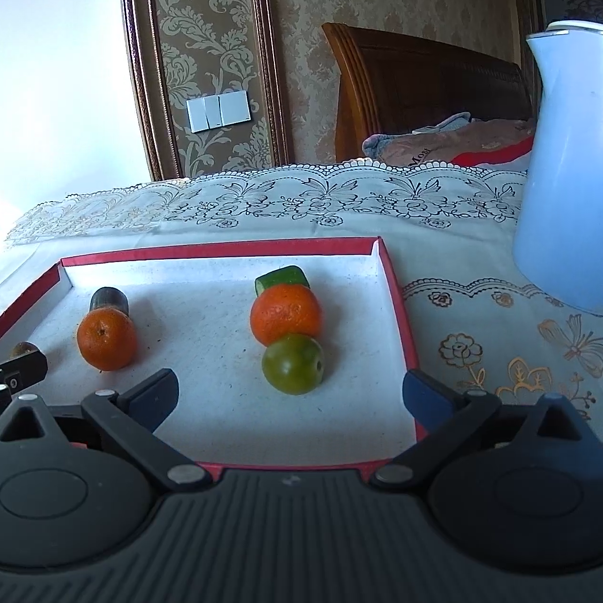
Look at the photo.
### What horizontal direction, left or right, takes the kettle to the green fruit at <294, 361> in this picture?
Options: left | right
left

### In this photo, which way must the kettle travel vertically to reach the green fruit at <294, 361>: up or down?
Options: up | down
down

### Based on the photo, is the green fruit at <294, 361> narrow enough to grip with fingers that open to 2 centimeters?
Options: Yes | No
No

